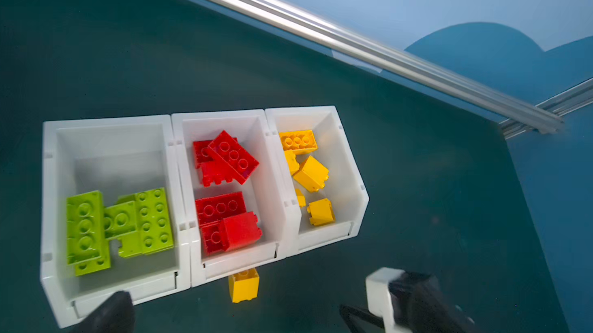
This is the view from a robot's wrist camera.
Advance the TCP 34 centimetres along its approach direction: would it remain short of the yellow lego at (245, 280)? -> no
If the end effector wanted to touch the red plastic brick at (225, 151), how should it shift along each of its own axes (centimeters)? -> In the gripper frame, the offset from the fingertips to the red plastic brick at (225, 151) is 4.9 centimetres to the left, 7.6 centimetres down and 24.2 centimetres forward.
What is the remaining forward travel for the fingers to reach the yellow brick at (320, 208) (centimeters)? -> The yellow brick at (320, 208) lies ahead of the gripper tips, along the gripper axis, by 25.0 centimetres.
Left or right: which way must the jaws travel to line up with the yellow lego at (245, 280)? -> To bring the tool in line with the yellow lego at (245, 280), nudge it left.
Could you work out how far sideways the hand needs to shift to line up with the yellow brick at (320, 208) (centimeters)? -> The lateral move that lines the hand up with the yellow brick at (320, 208) is 8.0 centimetres to the right.
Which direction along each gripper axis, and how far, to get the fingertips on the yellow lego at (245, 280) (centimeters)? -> In the end effector's own frame, reaching the yellow lego at (245, 280) takes a move of 2.3 centimetres to the left, 18.9 centimetres down and 15.6 centimetres forward.
